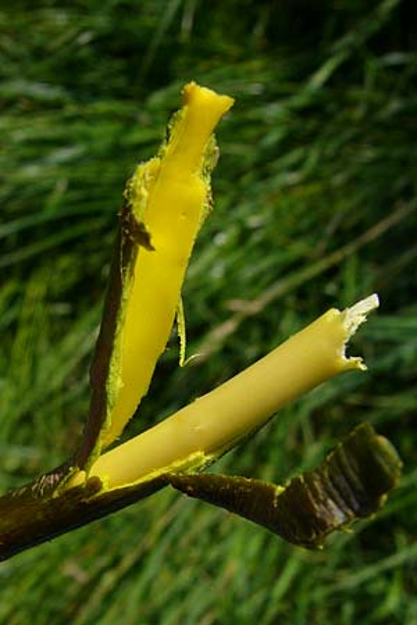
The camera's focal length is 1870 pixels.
(1) How far is the point at (72, 515) located from the plant stem located at (239, 403)?
Solution: 1.4 inches
(2) Length of the straight line joining the point at (174, 168) and the curled bark piece located at (309, 490)?
Solution: 2.6 inches
(3) Need depth of the curled bark piece located at (309, 490) from the camera.
Solution: 12.2 inches
(4) Say how far the point at (136, 277) is from the point at (160, 243).
Solution: 0.3 inches
